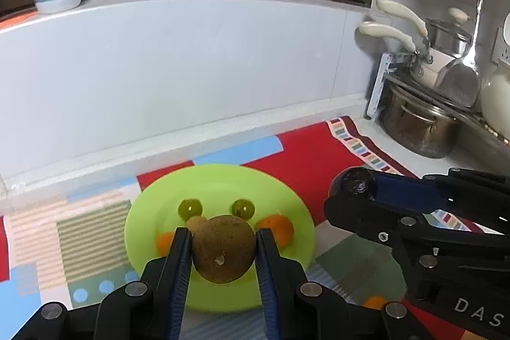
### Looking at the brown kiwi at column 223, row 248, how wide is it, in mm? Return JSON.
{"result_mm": 25}

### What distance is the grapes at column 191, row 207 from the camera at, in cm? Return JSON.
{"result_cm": 32.4}

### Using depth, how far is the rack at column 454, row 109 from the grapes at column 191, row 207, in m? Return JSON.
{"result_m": 0.501}

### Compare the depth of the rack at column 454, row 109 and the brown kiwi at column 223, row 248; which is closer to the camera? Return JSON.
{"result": "brown kiwi"}

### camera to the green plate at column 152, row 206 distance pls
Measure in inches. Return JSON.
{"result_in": 13.2}

